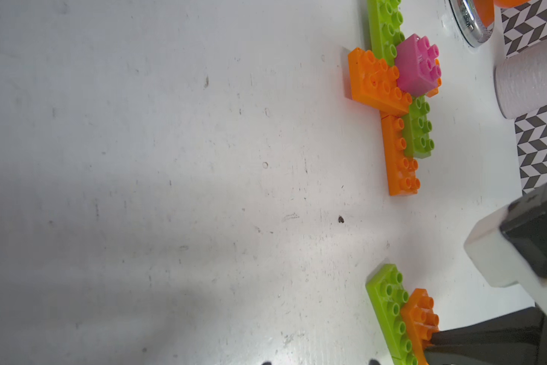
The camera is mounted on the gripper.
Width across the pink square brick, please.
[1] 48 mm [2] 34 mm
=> 2
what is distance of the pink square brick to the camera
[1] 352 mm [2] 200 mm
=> 2
